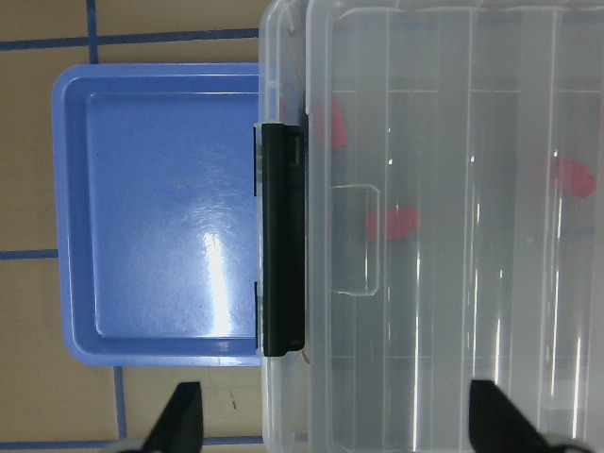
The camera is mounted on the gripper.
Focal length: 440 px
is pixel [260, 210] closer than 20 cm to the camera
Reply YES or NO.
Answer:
NO.
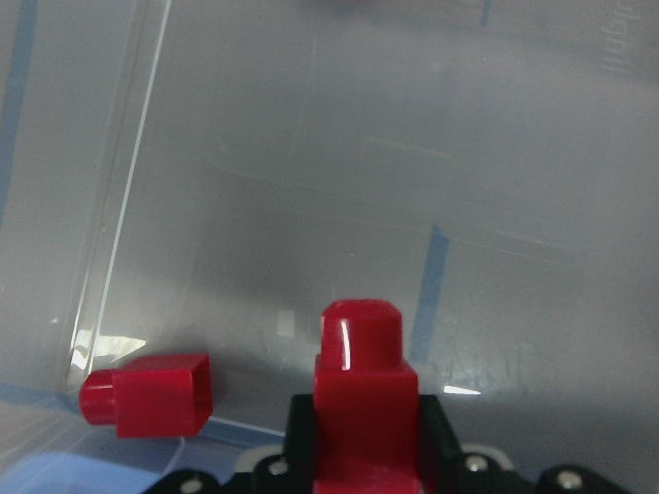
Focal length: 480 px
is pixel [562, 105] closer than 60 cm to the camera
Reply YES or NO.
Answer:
YES.
